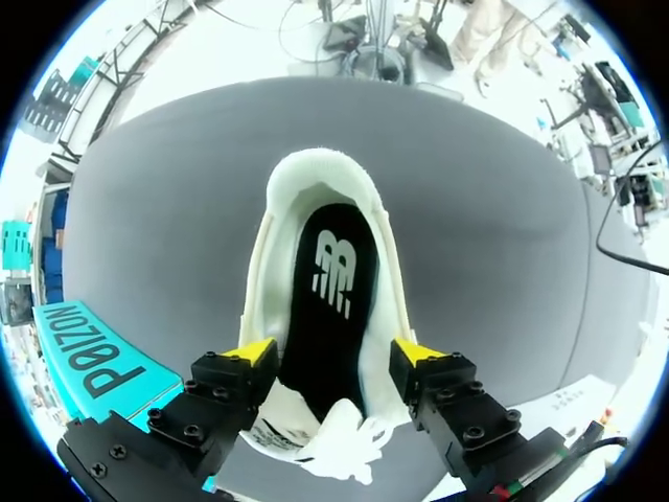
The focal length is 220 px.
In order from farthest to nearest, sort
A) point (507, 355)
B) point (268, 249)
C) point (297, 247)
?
point (507, 355) > point (297, 247) > point (268, 249)

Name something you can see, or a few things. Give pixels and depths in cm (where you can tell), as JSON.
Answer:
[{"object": "shoe", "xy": [274, 272], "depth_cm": 12.5}, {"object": "white tongue", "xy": [340, 445]}]

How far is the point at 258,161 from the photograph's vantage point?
20.3cm

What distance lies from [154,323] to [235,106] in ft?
0.980

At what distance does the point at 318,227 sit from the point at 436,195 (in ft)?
0.414

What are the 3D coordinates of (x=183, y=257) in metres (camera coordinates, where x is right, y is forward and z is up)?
(-0.171, 0.206, -0.002)

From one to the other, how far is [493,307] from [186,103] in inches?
19.21

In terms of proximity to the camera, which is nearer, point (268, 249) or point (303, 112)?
point (268, 249)

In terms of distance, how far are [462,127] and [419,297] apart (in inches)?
7.91

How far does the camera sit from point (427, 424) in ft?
0.202

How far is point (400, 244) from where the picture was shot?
7.64 inches

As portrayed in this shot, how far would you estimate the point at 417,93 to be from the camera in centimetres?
19.6

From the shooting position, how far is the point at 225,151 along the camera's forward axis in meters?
0.206

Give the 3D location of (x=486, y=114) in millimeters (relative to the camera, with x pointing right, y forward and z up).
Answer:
(196, 191, 184)

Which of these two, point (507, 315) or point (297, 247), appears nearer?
point (297, 247)

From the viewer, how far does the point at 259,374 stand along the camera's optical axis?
0.084m

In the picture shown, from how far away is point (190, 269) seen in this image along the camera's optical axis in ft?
0.673

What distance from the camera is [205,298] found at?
0.203 metres
